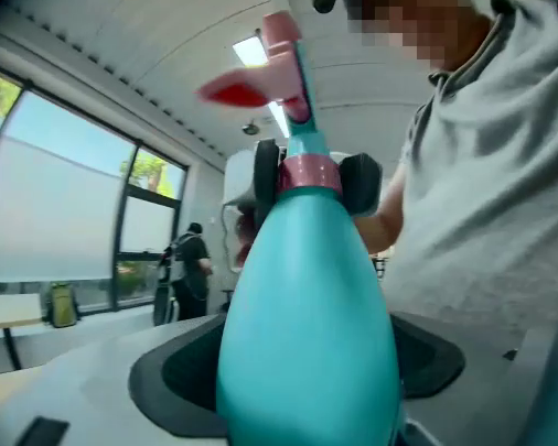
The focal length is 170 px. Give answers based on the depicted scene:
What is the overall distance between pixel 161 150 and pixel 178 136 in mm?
361

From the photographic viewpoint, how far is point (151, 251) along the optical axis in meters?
2.21

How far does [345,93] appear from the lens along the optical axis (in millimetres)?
1532

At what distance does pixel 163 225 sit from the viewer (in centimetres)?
242.8

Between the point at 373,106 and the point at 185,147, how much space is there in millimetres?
2693

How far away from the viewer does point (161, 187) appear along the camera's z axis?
7.825ft

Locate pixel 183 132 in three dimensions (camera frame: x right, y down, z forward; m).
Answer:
(-1.450, -1.355, 2.233)

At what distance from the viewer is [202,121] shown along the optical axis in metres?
2.13

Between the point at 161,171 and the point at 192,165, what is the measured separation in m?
0.55

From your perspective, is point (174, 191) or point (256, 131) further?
point (174, 191)

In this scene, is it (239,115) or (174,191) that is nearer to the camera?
(239,115)

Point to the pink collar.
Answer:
[309, 172]

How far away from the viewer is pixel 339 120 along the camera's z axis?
196.7cm

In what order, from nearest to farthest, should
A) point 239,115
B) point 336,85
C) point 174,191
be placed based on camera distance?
point 336,85
point 239,115
point 174,191

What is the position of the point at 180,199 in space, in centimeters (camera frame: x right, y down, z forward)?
(-168.7, -40.5, 269.5)

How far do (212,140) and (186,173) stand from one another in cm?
73.5

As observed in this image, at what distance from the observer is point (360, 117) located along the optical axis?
1832mm

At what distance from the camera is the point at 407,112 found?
154.1 cm
